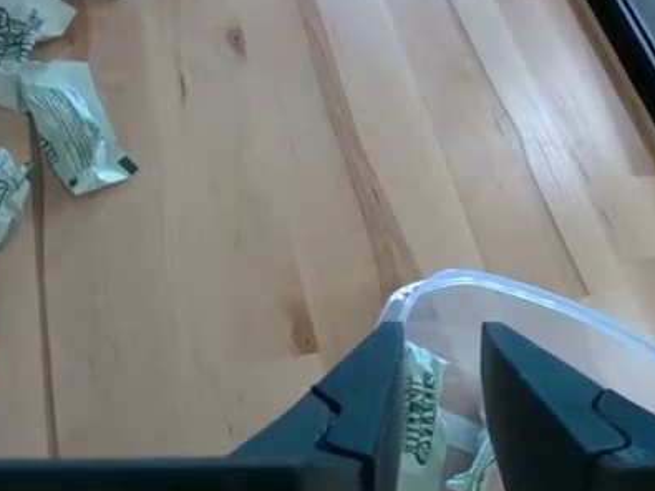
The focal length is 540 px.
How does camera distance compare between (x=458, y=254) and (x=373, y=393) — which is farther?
(x=458, y=254)

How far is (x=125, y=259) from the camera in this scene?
0.656 ft

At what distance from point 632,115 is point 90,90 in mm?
318

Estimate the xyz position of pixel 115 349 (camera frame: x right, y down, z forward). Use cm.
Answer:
(-6.8, 3.4, 18.5)

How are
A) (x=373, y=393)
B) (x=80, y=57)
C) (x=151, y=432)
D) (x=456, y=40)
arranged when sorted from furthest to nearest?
(x=456, y=40)
(x=80, y=57)
(x=151, y=432)
(x=373, y=393)

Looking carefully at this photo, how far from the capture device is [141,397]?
0.180 meters

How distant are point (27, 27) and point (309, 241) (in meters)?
0.133

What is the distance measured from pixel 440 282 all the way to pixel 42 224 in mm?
137

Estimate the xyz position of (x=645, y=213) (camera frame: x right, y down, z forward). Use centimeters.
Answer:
(18.9, -2.0, 29.8)

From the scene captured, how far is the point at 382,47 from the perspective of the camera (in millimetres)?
293

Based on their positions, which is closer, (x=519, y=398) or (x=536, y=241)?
(x=519, y=398)

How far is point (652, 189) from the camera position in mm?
309

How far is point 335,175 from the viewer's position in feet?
0.800

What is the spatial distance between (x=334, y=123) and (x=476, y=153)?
78mm

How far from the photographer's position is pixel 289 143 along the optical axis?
0.244 m

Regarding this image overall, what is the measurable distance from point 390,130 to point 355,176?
0.037 metres

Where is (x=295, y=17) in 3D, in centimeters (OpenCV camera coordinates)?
(-1.5, -11.7, 28.3)

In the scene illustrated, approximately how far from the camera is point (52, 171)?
0.208 metres

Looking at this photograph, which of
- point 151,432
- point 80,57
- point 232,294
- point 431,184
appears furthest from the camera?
point 431,184

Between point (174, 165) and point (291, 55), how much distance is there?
0.286 feet

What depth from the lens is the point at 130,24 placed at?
249mm

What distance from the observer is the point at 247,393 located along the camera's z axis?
0.189m

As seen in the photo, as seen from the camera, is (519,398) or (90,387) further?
(90,387)
